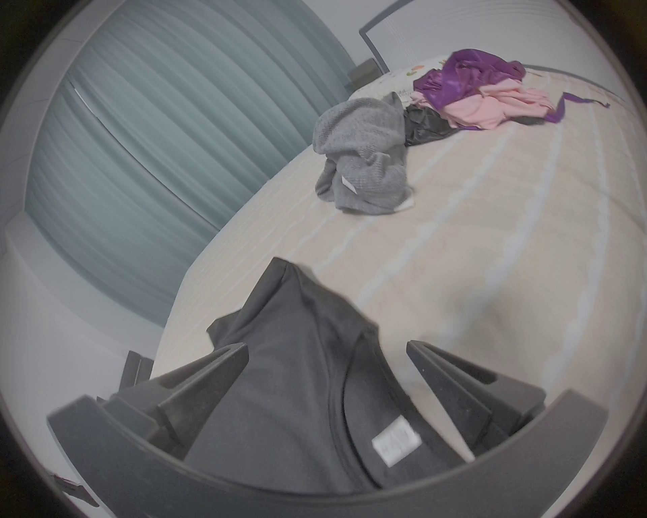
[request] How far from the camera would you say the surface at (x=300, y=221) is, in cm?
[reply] Its depth is about 33.7 cm.
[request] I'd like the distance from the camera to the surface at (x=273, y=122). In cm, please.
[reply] 100.5 cm or so.
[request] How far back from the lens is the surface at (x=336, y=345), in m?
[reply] Around 0.136 m.
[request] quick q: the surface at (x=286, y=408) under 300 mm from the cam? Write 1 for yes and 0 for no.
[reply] 1
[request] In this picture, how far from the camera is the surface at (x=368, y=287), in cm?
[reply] About 16.3 cm.
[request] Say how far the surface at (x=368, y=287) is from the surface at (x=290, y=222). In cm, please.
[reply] Close to 25.2 cm.
